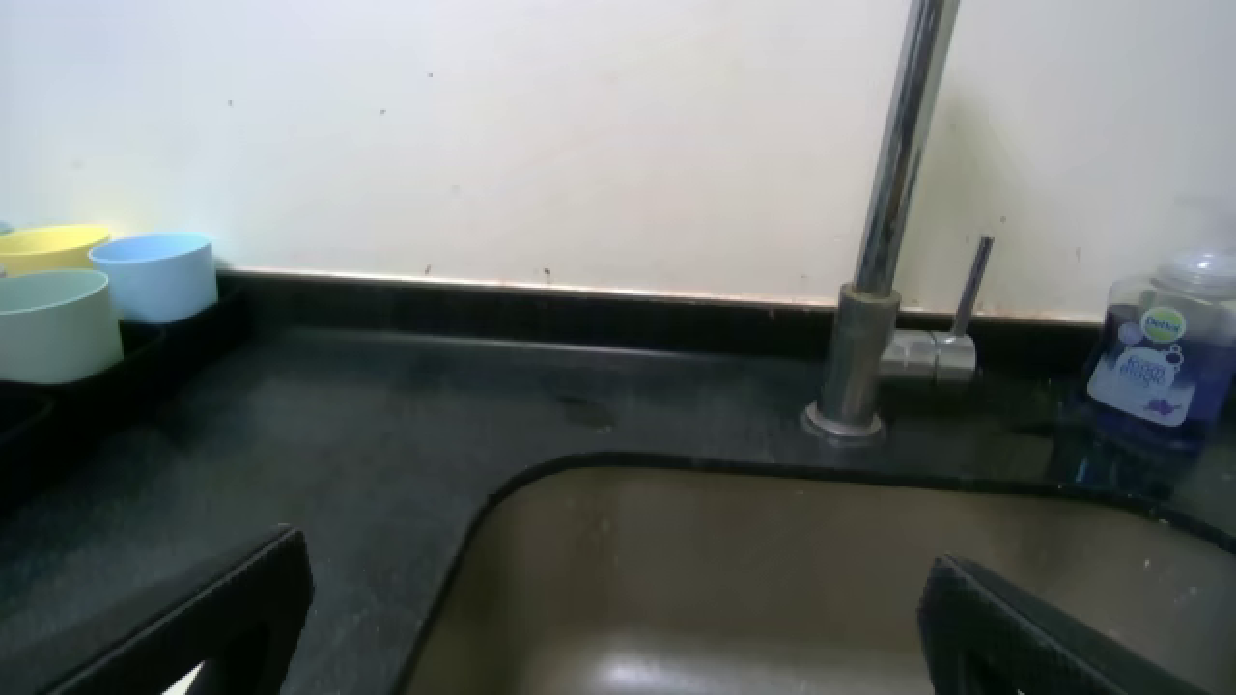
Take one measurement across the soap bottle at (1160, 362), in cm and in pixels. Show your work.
Physical size ≈ 12.9 cm
Endpoints: (1160, 267), (1160, 452)
Apparent size = 452 - 267 = 185 px
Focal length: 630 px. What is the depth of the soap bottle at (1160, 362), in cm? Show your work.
Distance = focal length × physical size / apparent size = 630 × 12.9 / 185 = 43.9 cm
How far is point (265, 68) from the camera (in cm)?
47.1
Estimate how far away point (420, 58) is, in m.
0.460
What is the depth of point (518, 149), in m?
0.483
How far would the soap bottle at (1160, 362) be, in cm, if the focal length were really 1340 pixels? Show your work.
Distance = focal length × physical size / apparent size = 1340 × 12.9 / 185 = 93.4 cm
